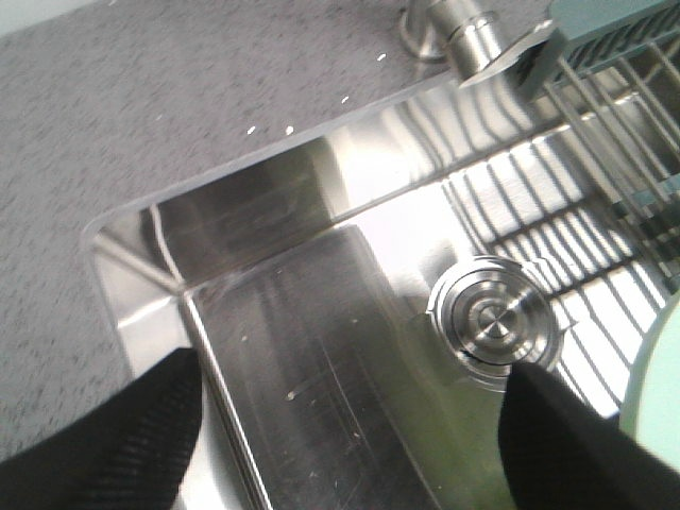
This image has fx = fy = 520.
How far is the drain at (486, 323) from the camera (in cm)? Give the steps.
Actual span ≈ 11.4 cm
Edges: (448, 343), (544, 295)
Apparent span = √((544 − 448)² + (343 − 295)²) = 107 px
Distance from the camera = focal length × actual span / apparent span = 520 × 11.4 / 107 = 55.4 cm
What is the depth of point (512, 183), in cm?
57.4
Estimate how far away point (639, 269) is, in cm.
54.5
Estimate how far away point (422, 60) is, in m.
0.384
